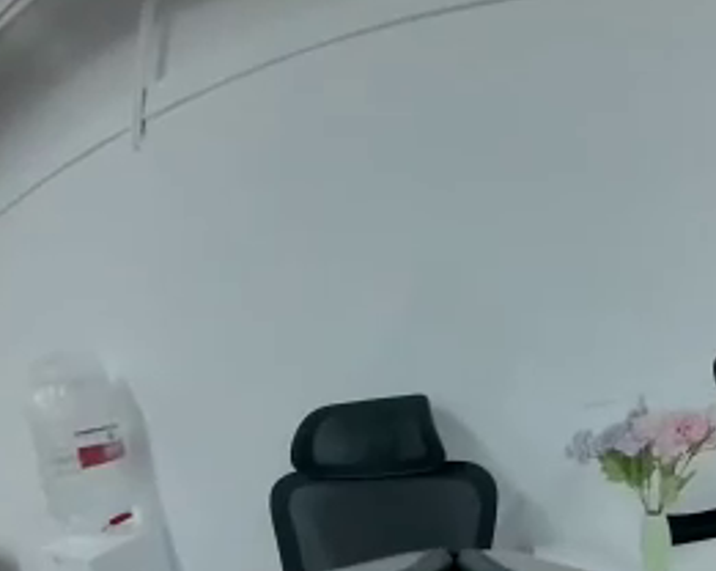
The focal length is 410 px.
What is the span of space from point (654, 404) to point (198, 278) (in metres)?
1.227

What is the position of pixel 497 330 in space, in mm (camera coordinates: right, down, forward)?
(308, 97, 878)

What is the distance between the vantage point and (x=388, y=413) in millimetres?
875

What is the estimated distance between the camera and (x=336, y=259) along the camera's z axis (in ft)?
3.436

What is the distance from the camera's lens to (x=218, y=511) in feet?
3.573

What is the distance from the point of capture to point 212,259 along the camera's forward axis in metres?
1.194

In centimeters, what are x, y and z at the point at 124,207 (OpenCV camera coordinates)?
(-78.5, -27.4, 137.6)

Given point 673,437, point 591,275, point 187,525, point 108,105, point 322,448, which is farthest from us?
point 108,105

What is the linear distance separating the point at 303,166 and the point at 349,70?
299mm

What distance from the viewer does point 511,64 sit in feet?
3.131

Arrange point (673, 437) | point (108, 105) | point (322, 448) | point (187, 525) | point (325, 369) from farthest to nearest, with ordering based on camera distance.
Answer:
point (108, 105)
point (187, 525)
point (325, 369)
point (322, 448)
point (673, 437)

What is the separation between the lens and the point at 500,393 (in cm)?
85.5

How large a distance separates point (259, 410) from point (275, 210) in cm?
52.9

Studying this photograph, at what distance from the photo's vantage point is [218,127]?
1.266m

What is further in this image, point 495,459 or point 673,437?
point 495,459

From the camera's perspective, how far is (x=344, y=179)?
3.517ft

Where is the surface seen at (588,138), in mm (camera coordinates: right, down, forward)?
(517, -362, 858)

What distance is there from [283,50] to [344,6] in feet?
0.715

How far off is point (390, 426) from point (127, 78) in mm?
1582

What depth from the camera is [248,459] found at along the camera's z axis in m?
1.069

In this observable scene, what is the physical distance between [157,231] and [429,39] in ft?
3.153

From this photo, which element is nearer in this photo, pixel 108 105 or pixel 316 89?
pixel 316 89

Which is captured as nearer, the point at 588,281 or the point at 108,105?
the point at 588,281
